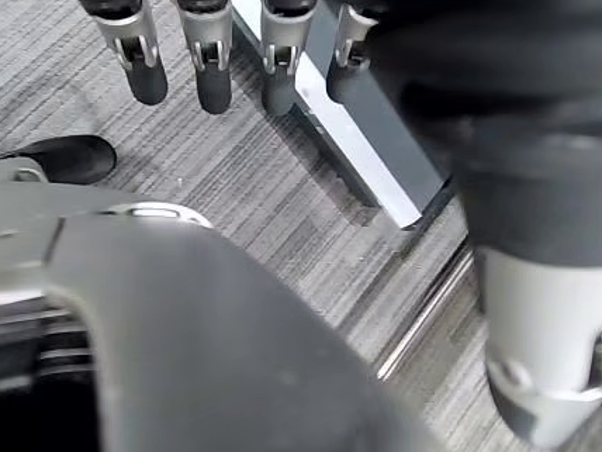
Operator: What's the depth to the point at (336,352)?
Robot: 8.7 cm
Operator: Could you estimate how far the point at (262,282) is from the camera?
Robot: 10.3 cm
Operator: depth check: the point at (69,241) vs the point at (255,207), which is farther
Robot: the point at (255,207)
